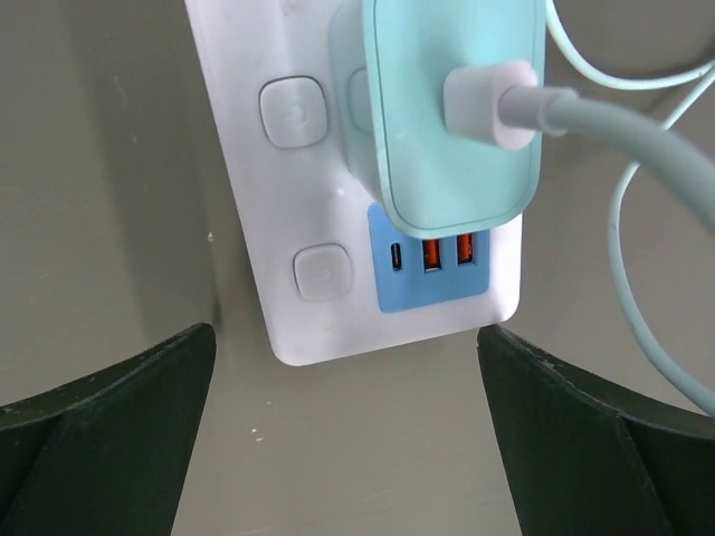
If you spun the picture half a turn, which of the teal plug near (440, 183) or the white power strip near (264, 50) would sit lower in the frame? Answer: the white power strip
Which way in the image would the teal plug near (440, 183) need to slide to cover the white power strip near (264, 50), right or left? Answer: left
Which way should I push the white power strip near (264, 50) to get it closer to the teal plug near (440, 183): left or right, from the camera's view? Answer: right
